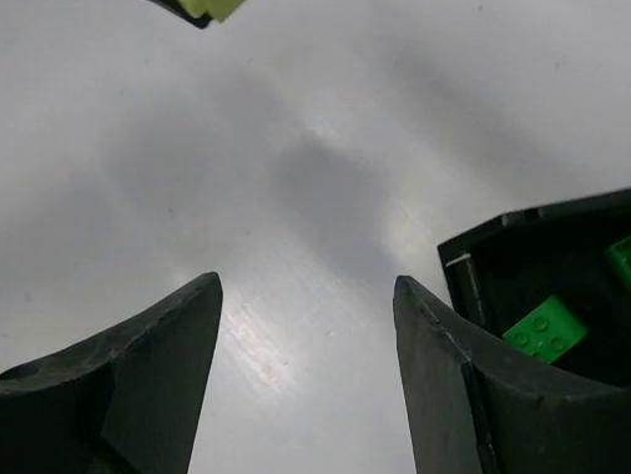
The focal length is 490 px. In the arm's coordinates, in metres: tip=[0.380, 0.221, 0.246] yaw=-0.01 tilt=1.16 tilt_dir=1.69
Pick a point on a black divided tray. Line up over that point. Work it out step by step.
Black divided tray: pixel (469, 255)
Spot straight below the gripper: (403, 329)
Error right in the image ≈ 0.050 m
Error up in the image ≈ 0.043 m
Image right, in the arm's axes = (cos(yaw), sin(yaw)) = (cos(-0.01), sin(-0.01)) = (1.000, -0.010)
Image up, in the arm's axes = (-sin(yaw), cos(yaw)) = (0.010, 1.000)
Move = error right · image right + error up · image up = 0.050 · (1.000, -0.010) + 0.043 · (0.010, 1.000) = (0.050, 0.042) m
New position = tip + move = (0.380, 0.221) + (0.050, 0.042) = (0.430, 0.263) m
Length of the move = √(0.050² + 0.042²) = 0.065 m
Lined up before moving (within 0.02 m)? 0.065 ≥ 0.02, so no
